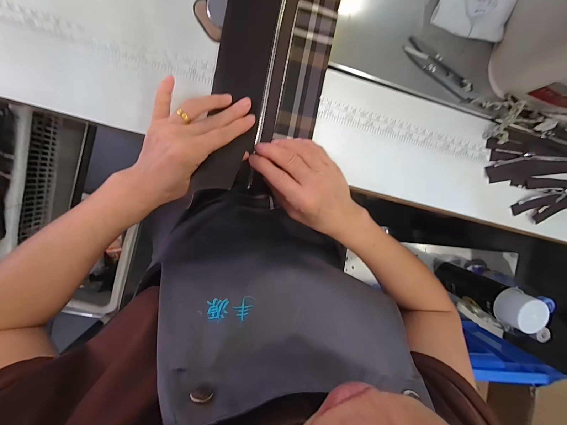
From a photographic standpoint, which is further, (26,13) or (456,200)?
(456,200)

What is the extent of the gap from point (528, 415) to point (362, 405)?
65.7 cm

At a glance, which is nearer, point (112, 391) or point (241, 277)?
point (112, 391)

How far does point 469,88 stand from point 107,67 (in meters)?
0.40

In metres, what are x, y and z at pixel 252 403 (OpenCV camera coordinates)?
(-0.020, 0.119, 0.156)

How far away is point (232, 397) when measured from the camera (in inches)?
6.38

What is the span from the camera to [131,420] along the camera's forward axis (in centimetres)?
15.2

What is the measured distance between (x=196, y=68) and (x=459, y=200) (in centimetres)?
35.7

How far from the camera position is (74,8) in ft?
0.80

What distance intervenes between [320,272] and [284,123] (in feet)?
0.55

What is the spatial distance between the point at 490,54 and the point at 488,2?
53mm

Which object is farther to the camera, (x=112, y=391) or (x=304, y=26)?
(x=304, y=26)

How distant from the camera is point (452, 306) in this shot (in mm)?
335

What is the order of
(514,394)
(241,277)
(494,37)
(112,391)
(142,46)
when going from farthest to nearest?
(514,394), (494,37), (142,46), (241,277), (112,391)

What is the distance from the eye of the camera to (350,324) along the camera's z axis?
0.23m

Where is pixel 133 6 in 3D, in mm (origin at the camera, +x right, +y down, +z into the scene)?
(-151, -207, 251)

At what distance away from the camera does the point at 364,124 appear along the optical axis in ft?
0.95

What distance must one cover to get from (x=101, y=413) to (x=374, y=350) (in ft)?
0.67

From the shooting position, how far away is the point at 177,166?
23.2 centimetres

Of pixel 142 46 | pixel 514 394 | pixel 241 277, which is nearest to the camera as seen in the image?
pixel 241 277

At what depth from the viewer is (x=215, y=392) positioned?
0.16 meters

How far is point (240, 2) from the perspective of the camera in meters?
0.26

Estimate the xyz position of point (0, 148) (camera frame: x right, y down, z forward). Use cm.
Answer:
(-38.4, -8.8, 34.0)
